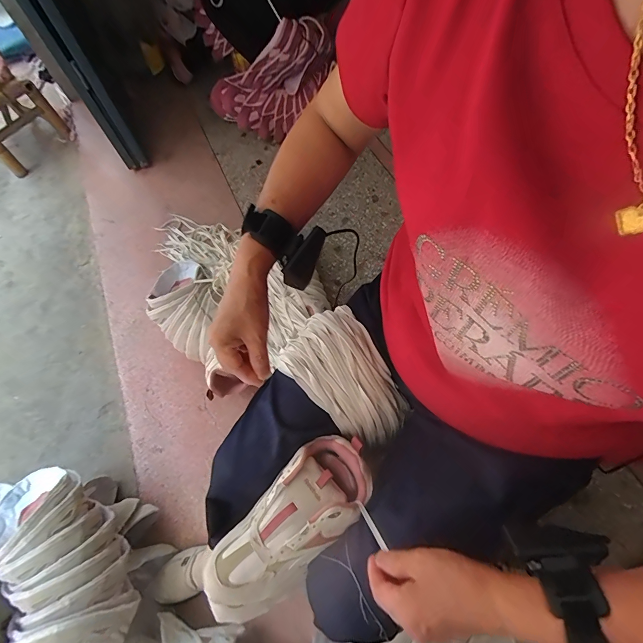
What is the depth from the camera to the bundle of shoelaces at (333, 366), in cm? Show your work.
Opposite edges: (302, 328), (401, 425)
True span parallel to the image plane ≈ 18.6 cm
Span in the image = √((401 − 302)² + (425 − 328)²) = 139 px
Focal length ≈ 360 px
Depth = focal length × true span ÷ span in the image = 360 × 18.6 ÷ 139 = 48.2 cm
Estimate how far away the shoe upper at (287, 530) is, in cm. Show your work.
Opposite edges: (361, 443), (213, 614)
True span parallel to the image plane ≈ 27.8 cm
Span in the image = √((361 − 213)² + (614 − 443)²) = 226 px
Depth = focal length × true span ÷ span in the image = 360 × 27.8 ÷ 226 = 44.3 cm
